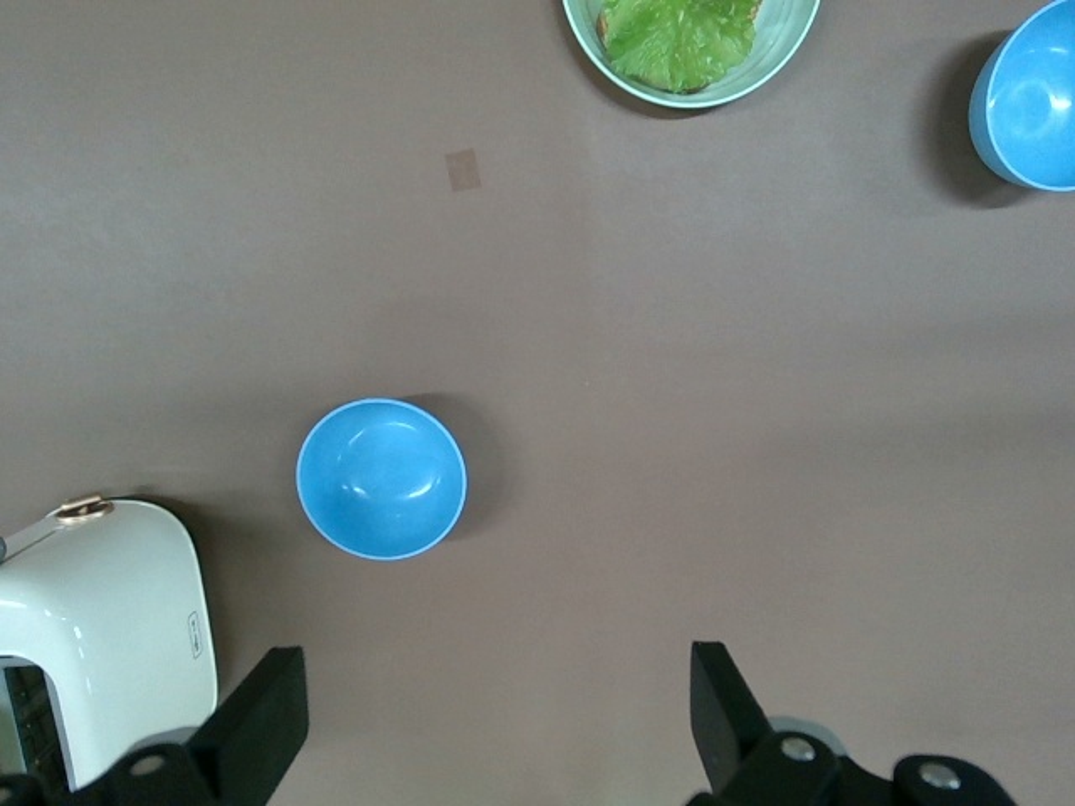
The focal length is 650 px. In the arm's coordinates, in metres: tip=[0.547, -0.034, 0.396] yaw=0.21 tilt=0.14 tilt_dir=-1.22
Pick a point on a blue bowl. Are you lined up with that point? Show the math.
Blue bowl: at (382, 471)
Going straight down, the gripper lands at: (520, 375)
Error right in the image ≈ -0.122 m
Error up in the image ≈ -0.077 m
Image right, in the arm's axes = (cos(yaw), sin(yaw)) = (cos(0.21), sin(0.21)) = (0.978, 0.208)
Image up, in the arm's axes = (-sin(yaw), cos(yaw)) = (-0.208, 0.978)
Move = error right × image right + error up × image up = -0.122 × (0.978, 0.208) + (-0.077) × (-0.208, 0.978) = (-0.103, -0.101) m
Goal = tip + move = (0.547, -0.034) + (-0.103, -0.101) = (0.444, -0.135) m
Length of the move = √((-0.103)² + (-0.101)²) = 0.144 m
Lined up (within 0.02 m)? 0.144 ≥ 0.02, so no
